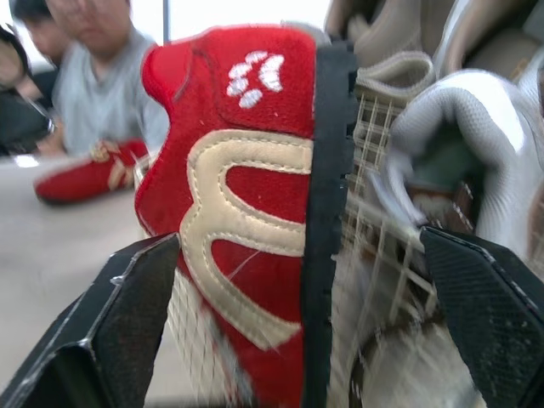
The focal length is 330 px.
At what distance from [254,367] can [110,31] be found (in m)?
0.95

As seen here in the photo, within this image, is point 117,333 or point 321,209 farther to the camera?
point 321,209

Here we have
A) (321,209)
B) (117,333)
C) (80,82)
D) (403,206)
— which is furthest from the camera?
(80,82)

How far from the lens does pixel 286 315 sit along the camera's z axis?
4.06 inches

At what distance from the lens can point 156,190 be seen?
111mm

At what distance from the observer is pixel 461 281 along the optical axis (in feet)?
0.26

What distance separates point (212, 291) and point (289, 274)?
0.03 metres

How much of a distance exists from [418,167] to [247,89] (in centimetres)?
7.2

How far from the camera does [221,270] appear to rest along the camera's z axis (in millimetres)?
106

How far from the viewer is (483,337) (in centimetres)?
7.1

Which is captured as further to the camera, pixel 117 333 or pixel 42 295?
pixel 42 295

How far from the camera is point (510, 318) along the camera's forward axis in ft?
0.21

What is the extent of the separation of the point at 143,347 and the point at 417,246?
99 millimetres

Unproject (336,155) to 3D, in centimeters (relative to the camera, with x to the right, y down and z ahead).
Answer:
(1.7, -1.4, 8.7)

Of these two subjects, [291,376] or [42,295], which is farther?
[42,295]

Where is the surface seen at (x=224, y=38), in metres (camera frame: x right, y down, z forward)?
(-0.014, -0.050, 0.098)

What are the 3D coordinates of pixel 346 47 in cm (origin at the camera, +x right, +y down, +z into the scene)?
(2.0, -4.4, 9.0)

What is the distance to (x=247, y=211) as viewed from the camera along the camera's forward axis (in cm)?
10.1

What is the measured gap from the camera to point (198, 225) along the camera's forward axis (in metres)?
0.11

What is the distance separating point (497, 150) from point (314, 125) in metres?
0.06

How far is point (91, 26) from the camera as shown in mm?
804

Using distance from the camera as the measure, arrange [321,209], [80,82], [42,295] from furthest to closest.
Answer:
[80,82]
[42,295]
[321,209]

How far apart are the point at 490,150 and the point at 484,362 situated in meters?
0.07
